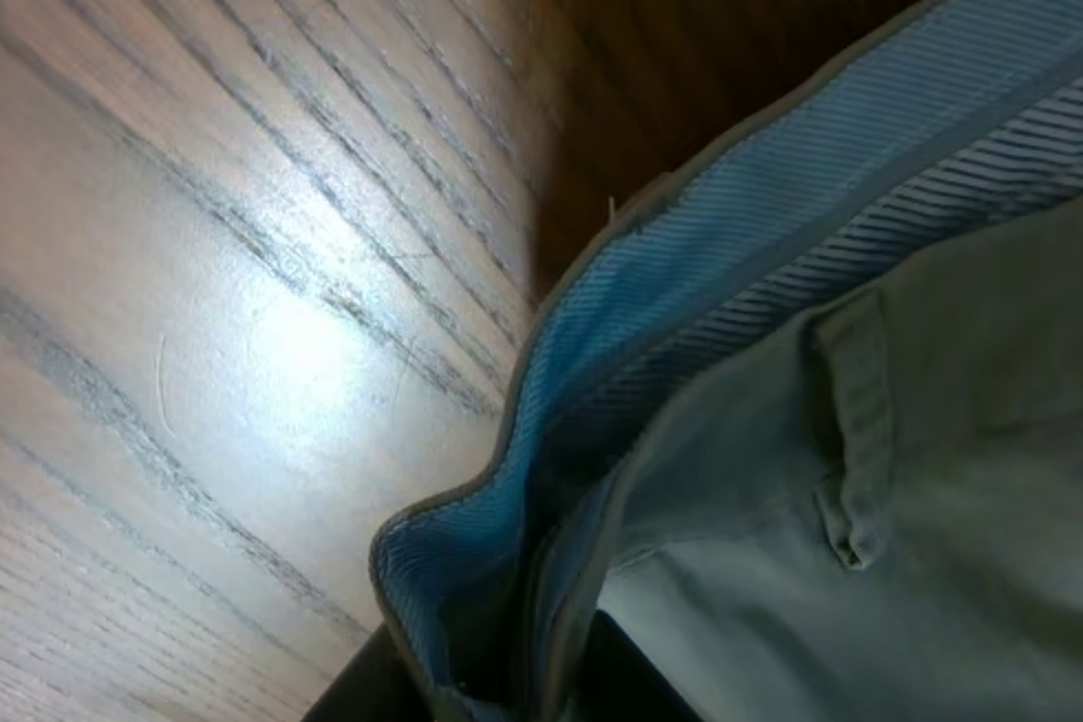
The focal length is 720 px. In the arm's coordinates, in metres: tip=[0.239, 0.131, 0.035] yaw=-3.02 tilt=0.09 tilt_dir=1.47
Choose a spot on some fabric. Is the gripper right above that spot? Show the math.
Fabric: pixel (903, 590)
Spot straight below the gripper: (500, 442)
Offset right in the picture ≈ 0.081 m
Offset up in the picture ≈ -0.028 m
Picture right, in the arm's axes = (cos(yaw), sin(yaw)) = (cos(-3.02), sin(-3.02)) = (-0.993, -0.121)
Picture up, in the arm's axes = (-sin(yaw), cos(yaw)) = (0.121, -0.993)
Move = offset right × picture right + offset up × picture up = 0.081 × (-0.993, -0.121) + (-0.028) × (0.121, -0.993) = (-0.084, 0.018) m
Target = tip + move = (0.239, 0.131) + (-0.084, 0.018) = (0.155, 0.149) m
Distance to move = √((-0.084)² + 0.018²) = 0.086 m
Lined up (within 0.02 m)? 0.086 ≥ 0.02, so no
